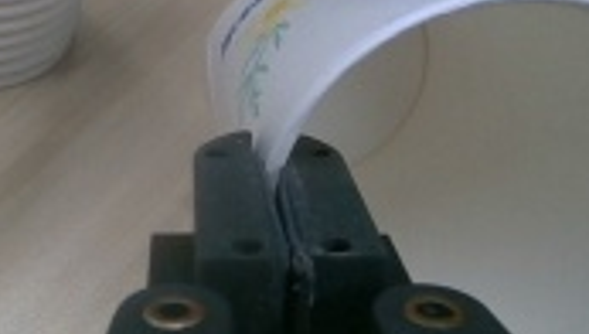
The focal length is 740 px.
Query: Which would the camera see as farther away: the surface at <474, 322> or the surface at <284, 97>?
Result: That's the surface at <284, 97>.
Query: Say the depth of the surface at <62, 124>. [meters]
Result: That's 0.210 meters.
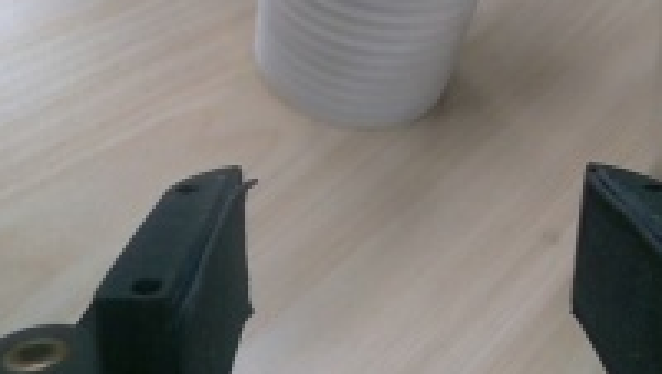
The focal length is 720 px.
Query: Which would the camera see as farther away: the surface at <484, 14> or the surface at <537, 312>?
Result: That's the surface at <484, 14>.
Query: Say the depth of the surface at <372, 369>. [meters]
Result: That's 0.189 meters.
